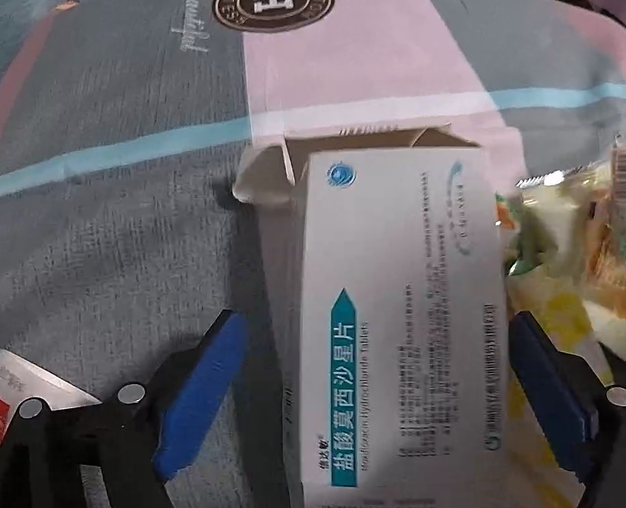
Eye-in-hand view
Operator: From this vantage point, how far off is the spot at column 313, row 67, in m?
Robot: 0.190 meters.
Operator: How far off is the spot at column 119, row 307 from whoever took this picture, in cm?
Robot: 13.8 centimeters.
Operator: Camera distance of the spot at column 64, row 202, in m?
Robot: 0.154 meters.
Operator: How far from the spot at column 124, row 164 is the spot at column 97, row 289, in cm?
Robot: 6.0 centimeters.
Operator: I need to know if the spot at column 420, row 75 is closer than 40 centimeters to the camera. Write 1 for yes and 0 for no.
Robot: 1
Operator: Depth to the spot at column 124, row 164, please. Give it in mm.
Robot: 162 millimeters.
